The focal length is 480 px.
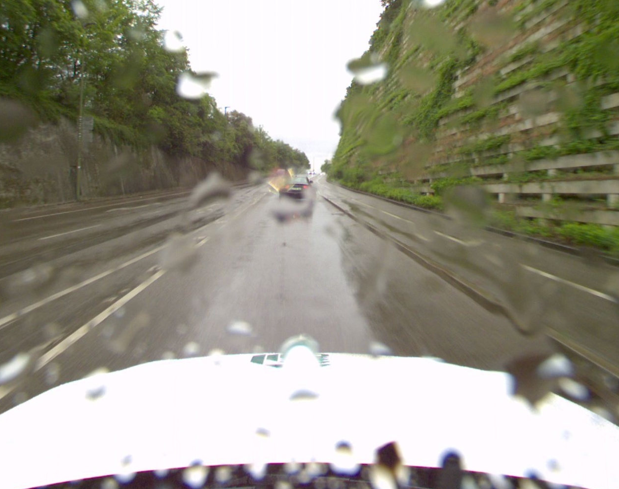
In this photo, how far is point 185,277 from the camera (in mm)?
7173

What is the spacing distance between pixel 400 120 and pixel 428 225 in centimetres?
1861

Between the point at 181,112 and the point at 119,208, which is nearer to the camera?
the point at 119,208

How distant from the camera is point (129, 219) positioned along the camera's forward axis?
15.3 m

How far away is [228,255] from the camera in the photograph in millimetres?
9010

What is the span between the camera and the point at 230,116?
58669 mm

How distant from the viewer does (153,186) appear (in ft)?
97.8

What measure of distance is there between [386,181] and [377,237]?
719 inches

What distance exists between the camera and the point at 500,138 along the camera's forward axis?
48.1 feet

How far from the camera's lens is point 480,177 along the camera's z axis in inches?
587

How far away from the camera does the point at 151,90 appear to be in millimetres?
34286

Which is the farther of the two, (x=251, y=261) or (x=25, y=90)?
(x=25, y=90)

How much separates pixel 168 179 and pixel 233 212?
663 inches

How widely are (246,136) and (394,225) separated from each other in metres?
51.3

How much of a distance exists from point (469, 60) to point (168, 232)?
1424 cm

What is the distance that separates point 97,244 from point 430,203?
12287 mm

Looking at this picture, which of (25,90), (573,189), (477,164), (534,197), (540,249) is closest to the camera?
(540,249)

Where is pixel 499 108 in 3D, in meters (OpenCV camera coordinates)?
(6.02, -4.33, 15.22)

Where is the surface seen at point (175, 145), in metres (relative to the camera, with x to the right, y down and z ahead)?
(-10.38, -7.50, 35.44)

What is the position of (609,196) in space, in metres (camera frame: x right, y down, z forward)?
(5.95, -1.00, 9.89)

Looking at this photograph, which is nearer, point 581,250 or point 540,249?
point 581,250

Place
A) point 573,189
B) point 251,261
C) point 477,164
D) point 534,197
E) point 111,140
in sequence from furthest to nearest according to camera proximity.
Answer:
1. point 111,140
2. point 477,164
3. point 534,197
4. point 573,189
5. point 251,261

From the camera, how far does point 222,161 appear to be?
5088 centimetres
